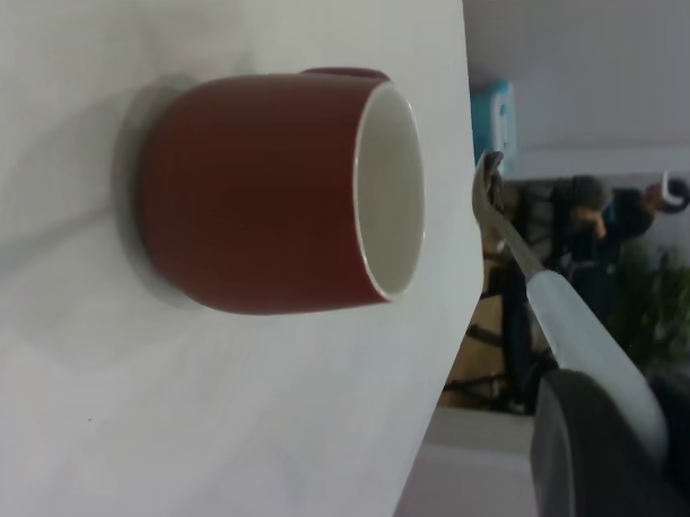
Query: The rounded dark-red ceramic mug located at x=272, y=194 to pixel x=632, y=128, how far in centimeters?
Result: about 124.5 centimetres
Query: Depth to pixel x=287, y=271, please. Report lengths in centimeters.
Result: about 23.0 centimetres
Query: How far is the rounded dark-red ceramic mug located at x=272, y=194 from where the picture was taken in centimeters?
Result: about 22.2 centimetres
Query: What's the depth to pixel x=376, y=438 in centimeters?
Result: about 49.0 centimetres
Query: What's the z-distance of pixel x=632, y=128 from the camera in centimeters?
Result: about 130.9 centimetres
